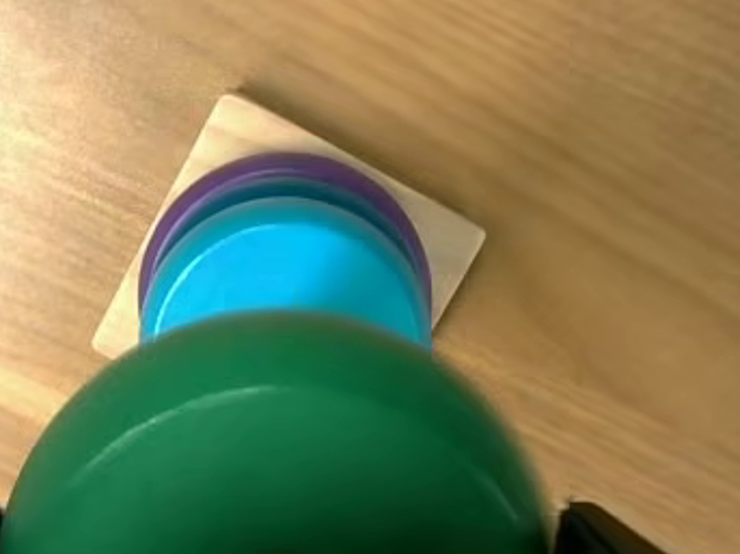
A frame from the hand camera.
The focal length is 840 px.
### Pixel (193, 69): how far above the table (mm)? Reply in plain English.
Its height is 0 mm.

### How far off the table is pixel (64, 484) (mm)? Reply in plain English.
Its height is 174 mm.

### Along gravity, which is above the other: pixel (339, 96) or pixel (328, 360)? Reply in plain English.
Pixel (328, 360) is higher.

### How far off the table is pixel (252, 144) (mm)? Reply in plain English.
It's 19 mm up.

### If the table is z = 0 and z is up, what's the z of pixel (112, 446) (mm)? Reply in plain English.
It's 175 mm up.

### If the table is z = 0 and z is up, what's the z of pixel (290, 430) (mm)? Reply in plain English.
Its height is 174 mm.

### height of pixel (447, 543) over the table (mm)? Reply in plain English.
Its height is 174 mm.

